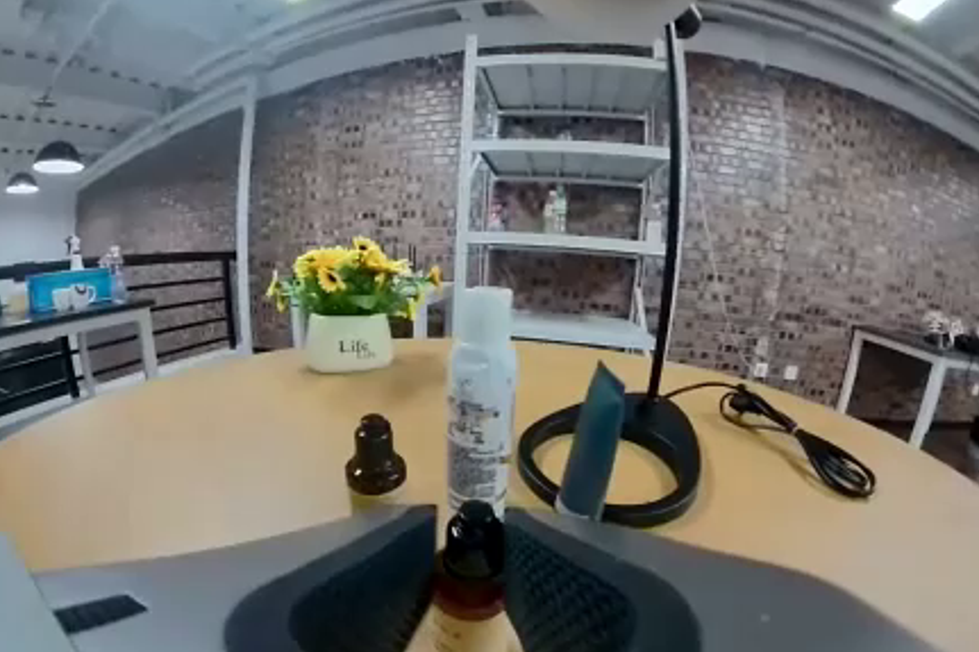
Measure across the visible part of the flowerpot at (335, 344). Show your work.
Physical size ≈ 12.3 cm
Endpoints: (305, 344), (391, 344)
Apparent size = 391 − 305 = 86 px
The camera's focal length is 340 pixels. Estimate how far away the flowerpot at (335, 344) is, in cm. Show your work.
Distance from the camera = focal length × physical size ÷ apparent size = 340 × 12.3 ÷ 86 = 48.6 cm
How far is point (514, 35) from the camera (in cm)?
189.4
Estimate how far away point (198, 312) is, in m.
2.737
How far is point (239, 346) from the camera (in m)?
2.874
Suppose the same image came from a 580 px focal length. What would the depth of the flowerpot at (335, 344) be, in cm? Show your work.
Distance from the camera = focal length × physical size ÷ apparent size = 580 × 12.3 ÷ 86 = 83.0 cm
